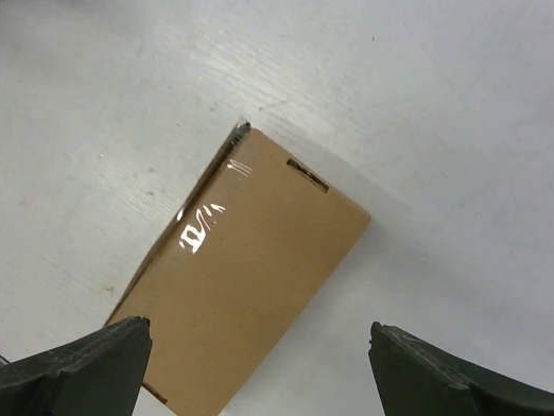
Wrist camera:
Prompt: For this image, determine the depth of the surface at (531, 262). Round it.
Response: Approximately 28 centimeters

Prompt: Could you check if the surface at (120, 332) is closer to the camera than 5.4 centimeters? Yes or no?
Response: No

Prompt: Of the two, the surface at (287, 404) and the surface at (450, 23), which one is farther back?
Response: The surface at (287, 404)

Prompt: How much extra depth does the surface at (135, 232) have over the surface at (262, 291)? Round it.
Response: Approximately 6 centimeters

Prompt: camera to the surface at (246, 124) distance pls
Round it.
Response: Approximately 29 centimeters

